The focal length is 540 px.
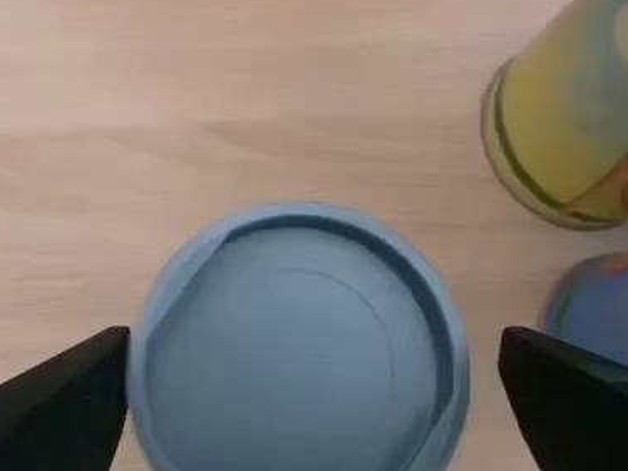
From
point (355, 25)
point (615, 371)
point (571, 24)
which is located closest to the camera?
point (615, 371)

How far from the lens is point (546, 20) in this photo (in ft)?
0.663

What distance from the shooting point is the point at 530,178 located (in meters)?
0.167

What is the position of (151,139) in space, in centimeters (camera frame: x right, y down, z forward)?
(-5.0, -2.9, 16.4)

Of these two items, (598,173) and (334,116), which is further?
(334,116)

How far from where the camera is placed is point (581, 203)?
0.535 feet

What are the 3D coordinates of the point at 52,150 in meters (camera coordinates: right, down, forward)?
(-0.078, -0.026, 0.157)

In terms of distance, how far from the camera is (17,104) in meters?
0.158

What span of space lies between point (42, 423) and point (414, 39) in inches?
6.60

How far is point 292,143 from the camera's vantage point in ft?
0.566

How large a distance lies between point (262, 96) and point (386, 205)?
5.3cm

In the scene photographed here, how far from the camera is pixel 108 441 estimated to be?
0.291 ft

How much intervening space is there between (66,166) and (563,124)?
0.139 metres

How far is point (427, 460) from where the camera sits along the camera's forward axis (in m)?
0.104

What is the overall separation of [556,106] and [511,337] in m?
0.072

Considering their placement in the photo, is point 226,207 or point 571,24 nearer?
point 571,24

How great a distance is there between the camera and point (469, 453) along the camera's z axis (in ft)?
0.527

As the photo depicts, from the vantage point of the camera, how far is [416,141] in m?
0.181

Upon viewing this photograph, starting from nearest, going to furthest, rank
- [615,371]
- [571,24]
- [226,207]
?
[615,371] < [571,24] < [226,207]

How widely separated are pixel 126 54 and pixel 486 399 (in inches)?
6.06

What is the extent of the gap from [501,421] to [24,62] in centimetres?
18.1

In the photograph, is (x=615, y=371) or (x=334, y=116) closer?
(x=615, y=371)

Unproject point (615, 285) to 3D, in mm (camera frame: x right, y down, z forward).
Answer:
(80, 13, 148)
